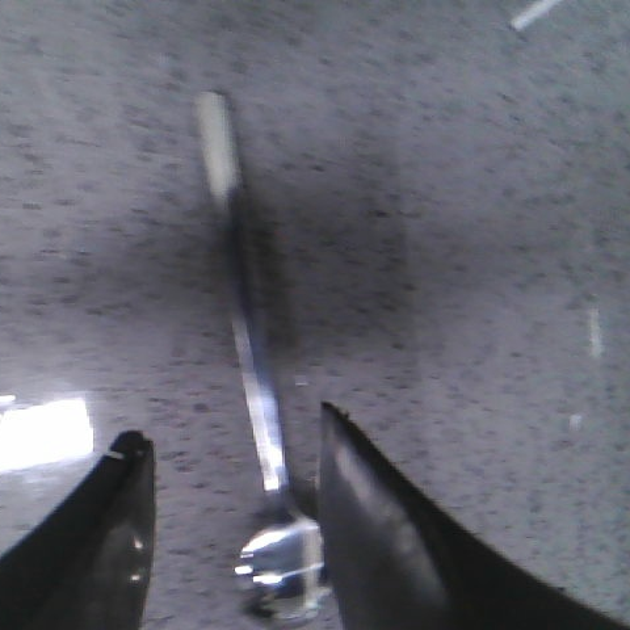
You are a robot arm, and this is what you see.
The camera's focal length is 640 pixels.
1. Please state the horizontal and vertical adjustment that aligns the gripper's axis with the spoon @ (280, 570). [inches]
Right: 0.6 in, down: 3.8 in.
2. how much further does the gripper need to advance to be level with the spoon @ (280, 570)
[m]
0.080 m.
